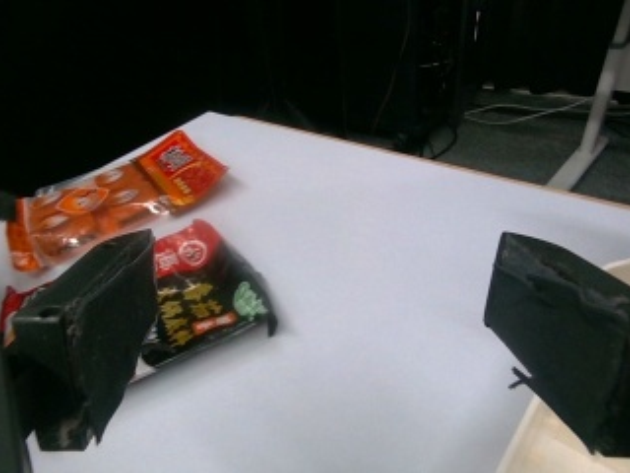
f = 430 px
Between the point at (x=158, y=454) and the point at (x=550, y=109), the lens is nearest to the point at (x=158, y=454).
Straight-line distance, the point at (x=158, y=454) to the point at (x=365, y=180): three hundred forty-two millimetres.
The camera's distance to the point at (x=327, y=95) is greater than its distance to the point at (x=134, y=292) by one thousand five hundred twenty-five millimetres.
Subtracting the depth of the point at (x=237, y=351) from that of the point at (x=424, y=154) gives one thousand four hundred sixty-seven millimetres.
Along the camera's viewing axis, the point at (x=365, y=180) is four hundred ninety-two millimetres out.
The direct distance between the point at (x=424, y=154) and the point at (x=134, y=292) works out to one thousand eight hundred eight millimetres.
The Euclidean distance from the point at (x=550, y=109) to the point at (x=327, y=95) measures one thousand thirty millimetres.
